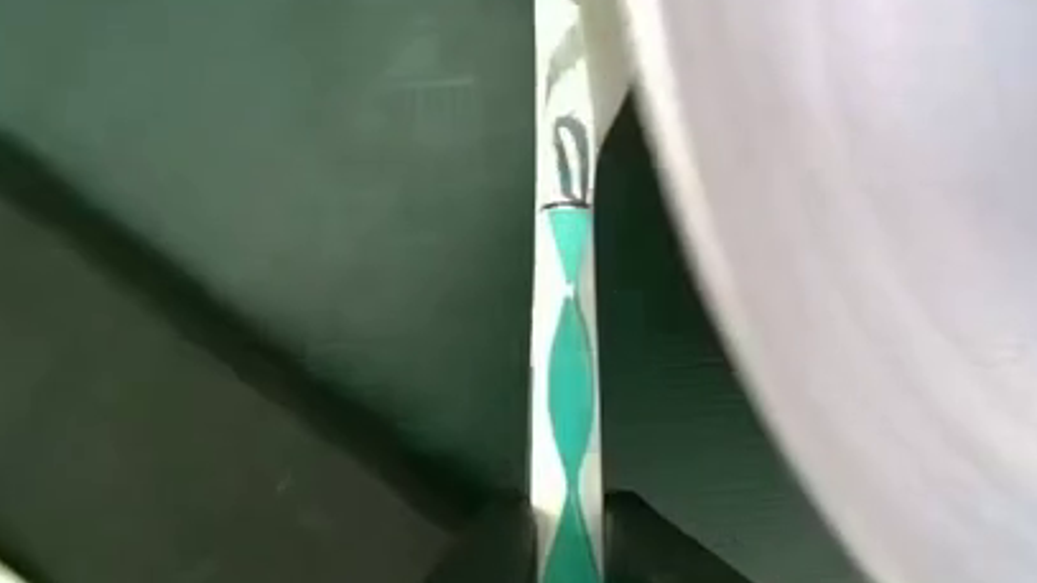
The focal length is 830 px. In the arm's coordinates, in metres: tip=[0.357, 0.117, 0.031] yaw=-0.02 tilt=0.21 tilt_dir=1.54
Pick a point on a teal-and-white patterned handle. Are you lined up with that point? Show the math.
Teal-and-white patterned handle: pixel (566, 474)
Spot straight below the gripper: (560, 479)
Error right in the image ≈ -0.002 m
Error up in the image ≈ 0.012 m
Image right, in the arm's axes = (cos(yaw), sin(yaw)) = (cos(-0.02), sin(-0.02)) = (1.000, -0.020)
Image up, in the arm's axes = (-sin(yaw), cos(yaw)) = (0.020, 1.000)
Move = error right · image right + error up · image up = -0.002 · (1.000, -0.020) + 0.012 · (0.020, 1.000) = (-0.002, 0.012) m
New position = tip + move = (0.357, 0.117) + (-0.002, 0.012) = (0.355, 0.129) m
Length of the move = √((-0.002)² + 0.012²) = 0.012 m
Lined up (within 0.02 m)? 0.012 < 0.02, so yes
